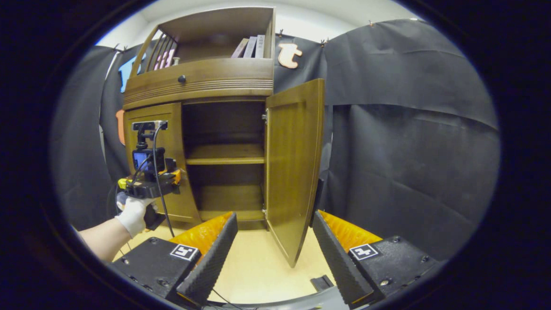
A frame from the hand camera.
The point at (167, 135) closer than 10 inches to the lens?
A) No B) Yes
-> A
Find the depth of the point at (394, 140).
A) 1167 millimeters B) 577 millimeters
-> B
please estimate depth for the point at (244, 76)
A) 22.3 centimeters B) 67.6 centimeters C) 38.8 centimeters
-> C
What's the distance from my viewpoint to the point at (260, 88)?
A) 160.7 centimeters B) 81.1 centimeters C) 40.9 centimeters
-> C
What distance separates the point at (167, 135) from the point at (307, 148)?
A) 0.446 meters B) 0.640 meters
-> A
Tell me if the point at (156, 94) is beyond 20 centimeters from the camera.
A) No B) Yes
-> B
